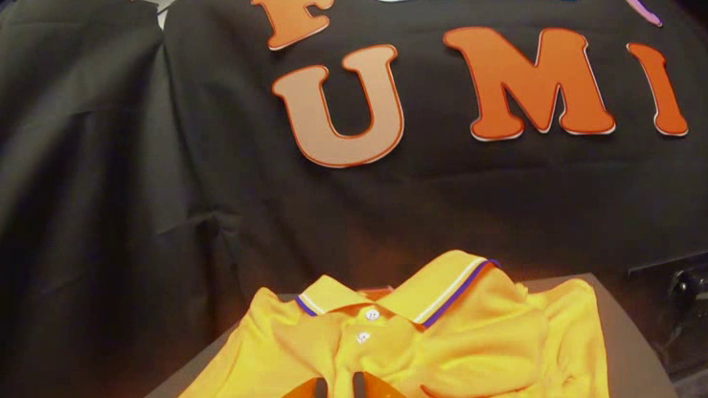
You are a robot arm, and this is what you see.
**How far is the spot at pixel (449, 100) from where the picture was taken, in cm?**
Estimated at 68.9 cm.

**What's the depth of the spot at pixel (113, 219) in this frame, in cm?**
Around 65.0 cm.

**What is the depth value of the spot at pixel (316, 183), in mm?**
Maybe 821 mm.

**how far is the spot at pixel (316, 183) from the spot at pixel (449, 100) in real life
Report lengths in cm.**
About 41.2 cm, straight-line.

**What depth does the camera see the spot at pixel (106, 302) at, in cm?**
Its depth is about 56.9 cm.

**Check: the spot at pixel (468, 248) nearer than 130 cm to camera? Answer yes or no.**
Yes.

